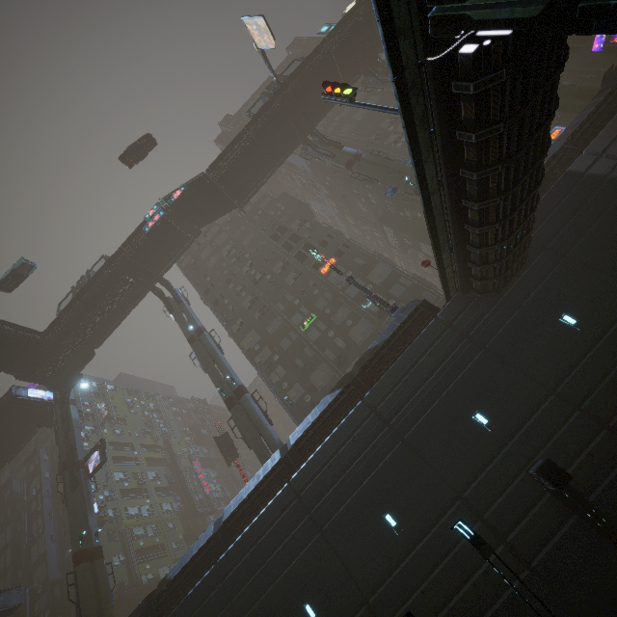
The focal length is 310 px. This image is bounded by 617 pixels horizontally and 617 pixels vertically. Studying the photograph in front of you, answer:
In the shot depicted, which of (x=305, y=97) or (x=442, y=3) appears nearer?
(x=442, y=3)

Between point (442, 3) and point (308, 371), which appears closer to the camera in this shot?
point (442, 3)

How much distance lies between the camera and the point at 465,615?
38.0ft

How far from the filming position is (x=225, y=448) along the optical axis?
1219 inches

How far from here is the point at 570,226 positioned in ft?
51.0

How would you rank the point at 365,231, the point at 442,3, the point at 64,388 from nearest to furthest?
the point at 442,3 < the point at 64,388 < the point at 365,231

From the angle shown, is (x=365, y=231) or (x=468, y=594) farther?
(x=365, y=231)

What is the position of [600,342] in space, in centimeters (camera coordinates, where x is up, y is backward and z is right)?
(-146, -1313, 1241)

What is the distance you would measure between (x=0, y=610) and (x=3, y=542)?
1708 cm

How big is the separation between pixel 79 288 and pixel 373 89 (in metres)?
40.5

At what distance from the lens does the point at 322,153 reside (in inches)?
1341

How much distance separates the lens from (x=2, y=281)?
32.7m

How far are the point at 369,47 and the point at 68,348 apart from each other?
47.0 metres

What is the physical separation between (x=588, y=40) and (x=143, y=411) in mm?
85962

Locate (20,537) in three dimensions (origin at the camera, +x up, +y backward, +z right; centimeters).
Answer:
(-3020, -4069, -3795)

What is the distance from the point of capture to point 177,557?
144ft

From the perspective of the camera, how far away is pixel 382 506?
47.3 ft

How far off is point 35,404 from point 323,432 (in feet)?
122

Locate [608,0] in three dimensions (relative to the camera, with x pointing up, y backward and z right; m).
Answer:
(4.82, -4.82, 4.70)

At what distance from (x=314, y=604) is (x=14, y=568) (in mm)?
47179

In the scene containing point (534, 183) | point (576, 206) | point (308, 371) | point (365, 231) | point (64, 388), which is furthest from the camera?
point (365, 231)

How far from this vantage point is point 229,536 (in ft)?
57.4

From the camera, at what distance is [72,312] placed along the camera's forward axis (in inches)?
1325
